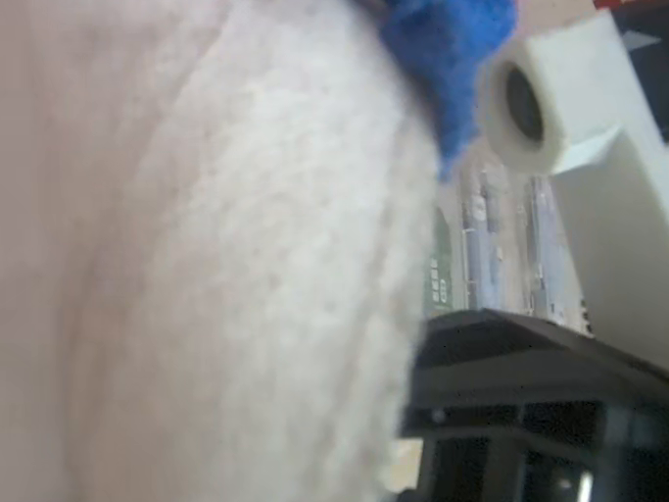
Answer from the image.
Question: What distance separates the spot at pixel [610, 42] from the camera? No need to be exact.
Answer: Approx. 17 cm

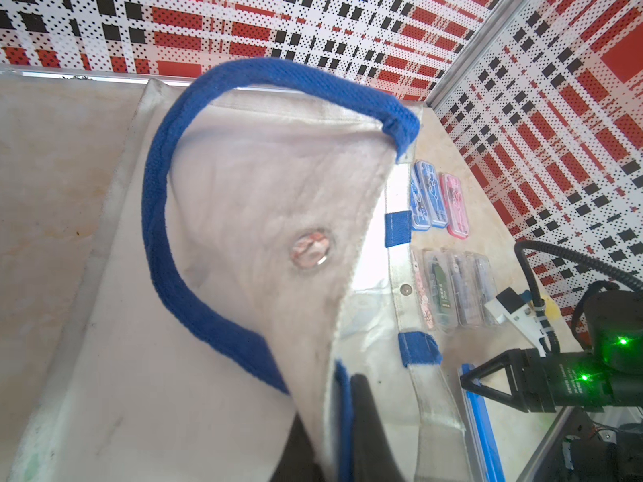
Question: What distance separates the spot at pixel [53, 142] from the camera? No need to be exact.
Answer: Approx. 34 cm

